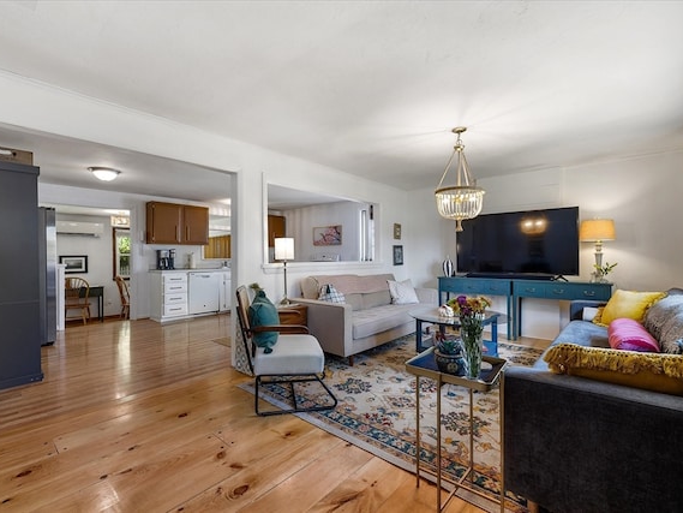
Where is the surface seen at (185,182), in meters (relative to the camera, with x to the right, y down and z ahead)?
(-2.35, -1.12, 5.00)

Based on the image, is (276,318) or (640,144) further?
(640,144)

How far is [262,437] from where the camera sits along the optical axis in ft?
7.12

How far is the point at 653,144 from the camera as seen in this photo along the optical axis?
12.4ft

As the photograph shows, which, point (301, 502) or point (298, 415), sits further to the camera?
point (298, 415)

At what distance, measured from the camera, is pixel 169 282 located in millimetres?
5877

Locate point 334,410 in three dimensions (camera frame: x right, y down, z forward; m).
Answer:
(-0.06, 1.16, 2.56)

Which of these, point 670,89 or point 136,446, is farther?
point 670,89

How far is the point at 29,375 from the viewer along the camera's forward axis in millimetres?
3013

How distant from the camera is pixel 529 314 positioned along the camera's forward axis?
4881 millimetres

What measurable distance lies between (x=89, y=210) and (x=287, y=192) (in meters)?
4.38

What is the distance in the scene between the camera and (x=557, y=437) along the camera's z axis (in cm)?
140

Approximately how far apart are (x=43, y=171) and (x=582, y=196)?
7.09 meters

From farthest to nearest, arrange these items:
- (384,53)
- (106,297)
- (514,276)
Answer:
1. (106,297)
2. (514,276)
3. (384,53)

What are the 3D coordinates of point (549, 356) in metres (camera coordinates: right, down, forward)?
(0.91, 0.44, 1.53)

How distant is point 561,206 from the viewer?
468 centimetres

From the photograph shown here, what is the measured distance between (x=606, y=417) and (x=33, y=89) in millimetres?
3644

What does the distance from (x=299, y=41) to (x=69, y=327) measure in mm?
6148

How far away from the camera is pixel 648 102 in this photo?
8.96 ft

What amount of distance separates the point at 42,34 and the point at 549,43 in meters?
2.77

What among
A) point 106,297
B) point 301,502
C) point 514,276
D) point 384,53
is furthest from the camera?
point 106,297

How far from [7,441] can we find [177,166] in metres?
3.07

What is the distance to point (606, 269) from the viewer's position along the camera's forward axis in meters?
4.23
